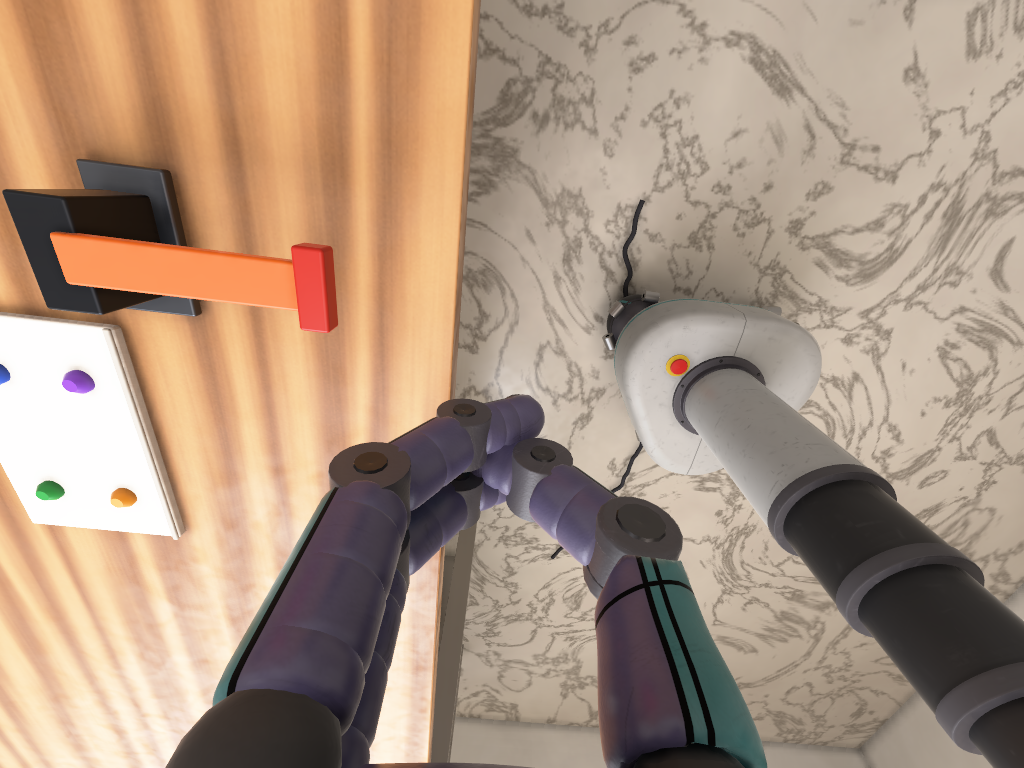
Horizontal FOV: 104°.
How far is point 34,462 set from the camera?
0.33 meters

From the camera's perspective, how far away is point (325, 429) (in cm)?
32.2

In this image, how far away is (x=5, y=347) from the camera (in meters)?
0.28

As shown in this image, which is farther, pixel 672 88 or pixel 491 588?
pixel 491 588

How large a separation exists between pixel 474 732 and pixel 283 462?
214.0cm

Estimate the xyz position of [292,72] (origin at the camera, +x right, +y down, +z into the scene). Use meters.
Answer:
(-0.121, -0.171, 0.221)

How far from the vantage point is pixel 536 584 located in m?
1.48

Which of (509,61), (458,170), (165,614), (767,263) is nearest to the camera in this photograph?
(458,170)

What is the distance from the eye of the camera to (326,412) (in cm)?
31.5

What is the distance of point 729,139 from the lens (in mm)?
863

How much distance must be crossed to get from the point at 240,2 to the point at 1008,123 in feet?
4.56

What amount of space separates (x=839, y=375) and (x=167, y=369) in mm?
1405

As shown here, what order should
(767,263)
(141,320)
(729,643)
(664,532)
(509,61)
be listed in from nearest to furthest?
(664,532), (141,320), (509,61), (767,263), (729,643)

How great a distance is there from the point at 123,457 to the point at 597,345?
93.6cm

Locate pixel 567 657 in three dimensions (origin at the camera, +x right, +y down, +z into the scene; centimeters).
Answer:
(23.1, 113.9, 167.1)

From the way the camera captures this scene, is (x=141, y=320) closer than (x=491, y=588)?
Yes

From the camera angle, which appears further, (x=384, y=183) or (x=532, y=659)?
(x=532, y=659)

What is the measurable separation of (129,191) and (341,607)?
0.32 metres

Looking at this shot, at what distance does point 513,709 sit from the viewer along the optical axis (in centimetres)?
184.9

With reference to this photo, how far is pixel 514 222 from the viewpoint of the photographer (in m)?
0.94

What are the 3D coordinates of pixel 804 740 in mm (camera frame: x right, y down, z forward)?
(1410, 1719, 1935)

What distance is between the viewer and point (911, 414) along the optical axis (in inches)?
45.28

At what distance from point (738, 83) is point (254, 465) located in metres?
1.08
